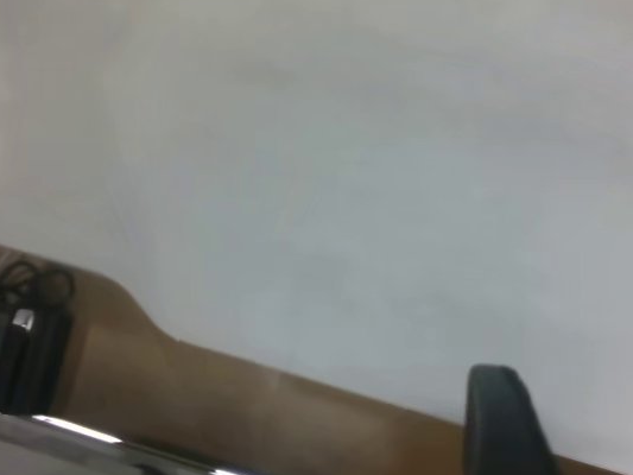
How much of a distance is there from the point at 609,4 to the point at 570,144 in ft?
0.32

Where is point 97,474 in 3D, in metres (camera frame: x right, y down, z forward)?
(-0.227, 0.246, 0.759)

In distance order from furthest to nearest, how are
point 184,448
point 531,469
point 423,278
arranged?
point 184,448, point 423,278, point 531,469

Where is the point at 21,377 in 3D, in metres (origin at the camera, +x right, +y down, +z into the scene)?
(-0.527, 0.250, 1.311)

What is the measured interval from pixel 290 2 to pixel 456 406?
0.895ft

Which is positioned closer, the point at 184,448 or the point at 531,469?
the point at 531,469

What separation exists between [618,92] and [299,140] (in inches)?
7.76

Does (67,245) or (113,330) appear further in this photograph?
(113,330)

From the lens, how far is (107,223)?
0.45 m

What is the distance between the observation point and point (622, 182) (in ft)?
1.42

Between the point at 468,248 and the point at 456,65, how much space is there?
11.7 centimetres

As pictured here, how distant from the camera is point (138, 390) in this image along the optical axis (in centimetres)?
126.6

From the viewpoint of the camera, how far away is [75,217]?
449 millimetres

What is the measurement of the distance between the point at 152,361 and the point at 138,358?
27 millimetres

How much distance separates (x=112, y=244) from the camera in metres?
0.44

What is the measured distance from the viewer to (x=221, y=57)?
0.47 m

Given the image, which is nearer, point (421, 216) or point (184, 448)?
point (421, 216)

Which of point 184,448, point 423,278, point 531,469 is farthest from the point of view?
point 184,448

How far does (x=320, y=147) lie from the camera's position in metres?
0.45

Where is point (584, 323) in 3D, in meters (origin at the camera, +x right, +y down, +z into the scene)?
(0.155, 0.050, 0.417)

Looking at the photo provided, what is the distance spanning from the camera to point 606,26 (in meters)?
0.45

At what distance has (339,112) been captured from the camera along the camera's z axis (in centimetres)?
45.2

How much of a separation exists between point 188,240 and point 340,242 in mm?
93
